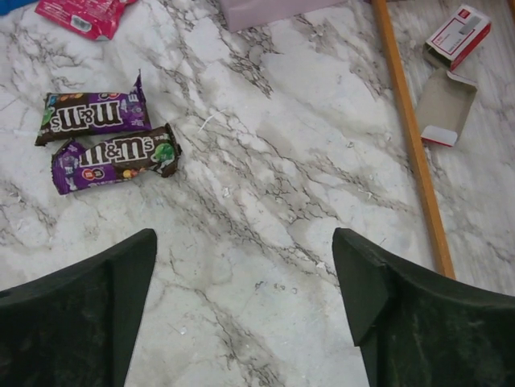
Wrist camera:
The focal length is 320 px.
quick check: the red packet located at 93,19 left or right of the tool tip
Left
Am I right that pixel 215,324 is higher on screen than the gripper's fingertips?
No
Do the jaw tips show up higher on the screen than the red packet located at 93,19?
No
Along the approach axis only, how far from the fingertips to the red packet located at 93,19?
Approximately 29.7 cm
